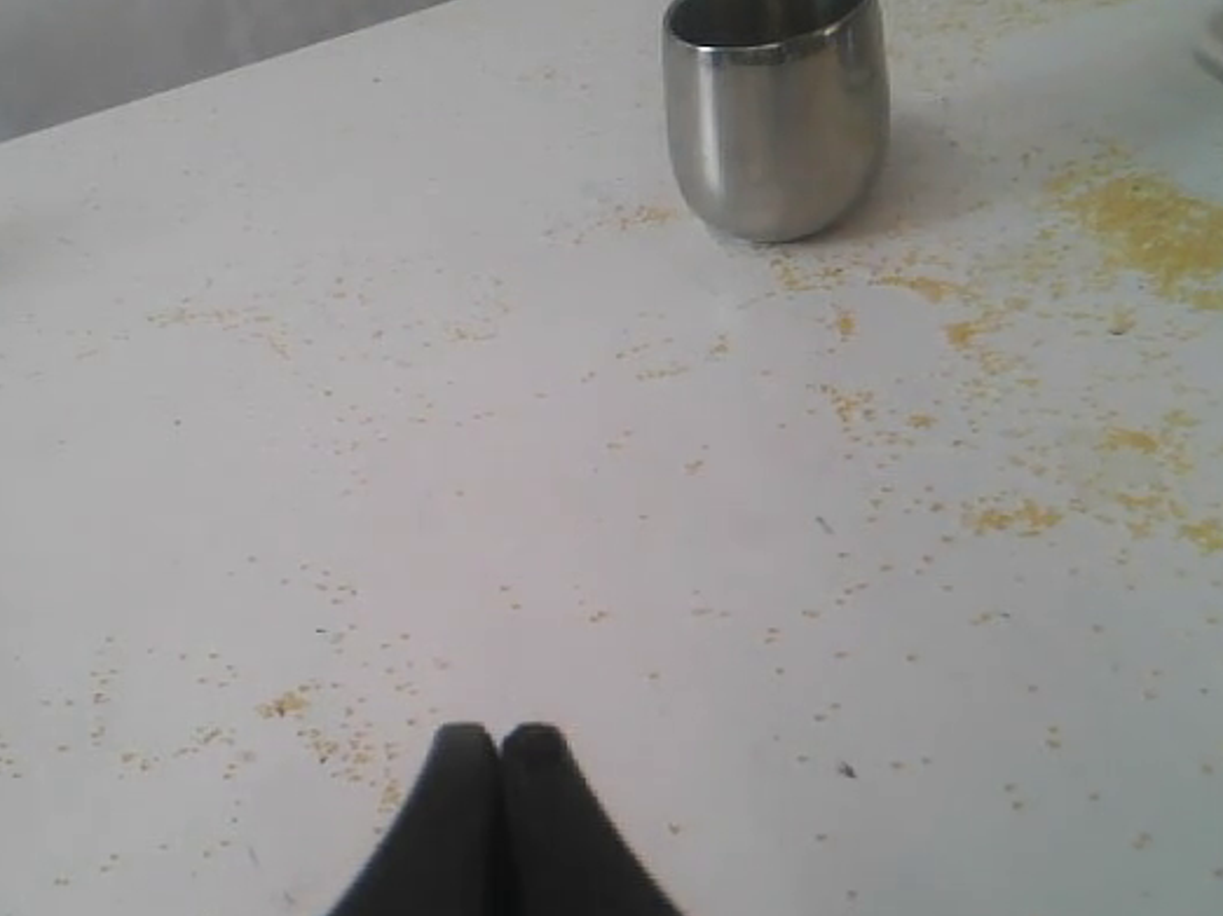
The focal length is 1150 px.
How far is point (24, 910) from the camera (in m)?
0.279
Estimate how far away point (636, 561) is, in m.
0.316
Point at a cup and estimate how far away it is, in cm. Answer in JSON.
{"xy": [779, 94], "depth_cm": 36.0}
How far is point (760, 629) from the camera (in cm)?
28.9
